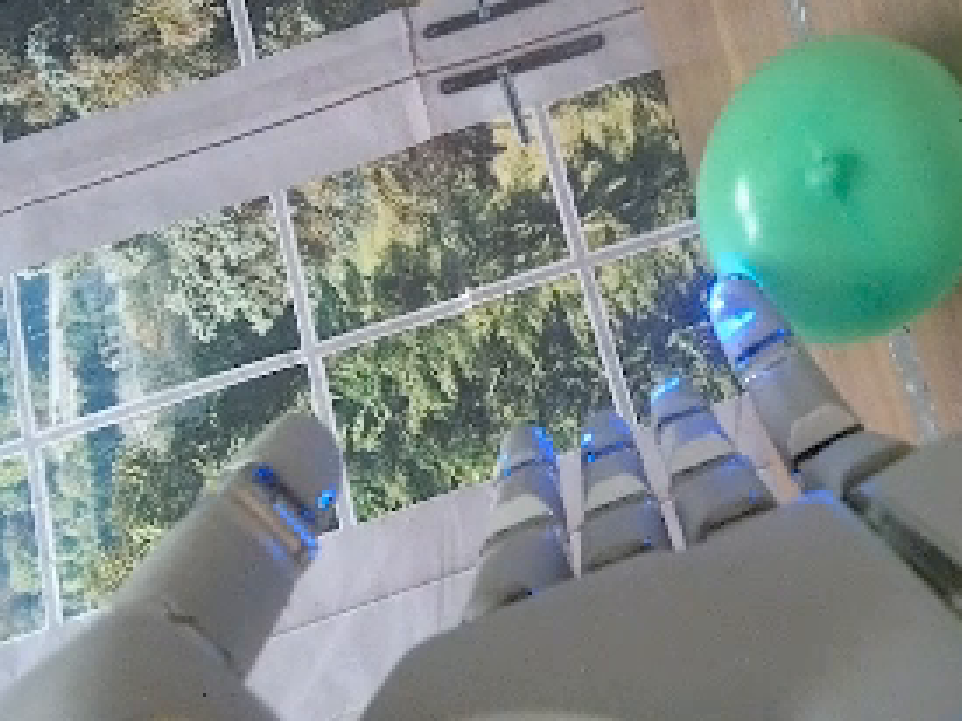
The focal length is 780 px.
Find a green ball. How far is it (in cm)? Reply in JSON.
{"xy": [844, 159], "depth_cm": 17.4}
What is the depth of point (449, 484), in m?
0.519
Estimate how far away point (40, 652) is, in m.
0.500
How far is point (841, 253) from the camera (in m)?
0.178
